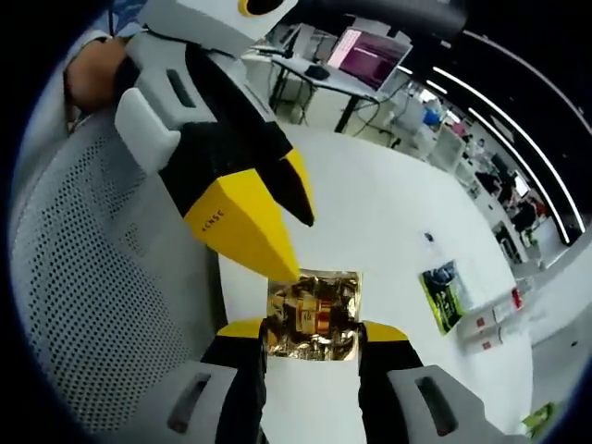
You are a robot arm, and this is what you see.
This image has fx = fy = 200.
From the lens, pixel column 427, row 159 is about 1725 mm away.
Pixel column 179, row 275 lies at roughly 165 mm from the camera.
Seen from the camera, pixel column 413, row 87 lies at a depth of 3472 mm.
In the real scene, pixel column 427, row 159 and pixel column 427, row 151 are separated by 135 mm, point to point.
Between pixel column 286, row 266 and pixel column 336, row 169, the distance is 334 mm.
The distance from pixel column 330, row 195 to pixel column 179, row 275 is 247 mm.
The camera is separated from pixel column 330, row 195 by 315 mm.
The range offset of pixel column 427, row 151 beyond pixel column 336, row 169 is 1391 mm.
